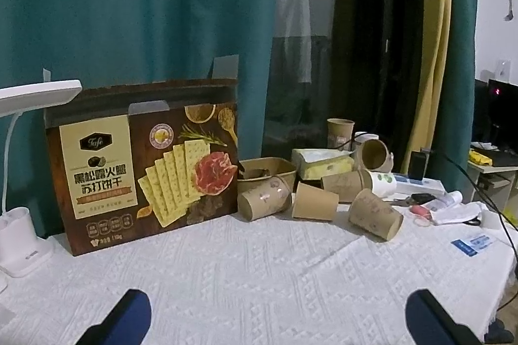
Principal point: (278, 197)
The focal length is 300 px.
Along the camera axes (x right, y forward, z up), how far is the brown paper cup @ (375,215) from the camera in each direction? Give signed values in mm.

(170, 508, -20)

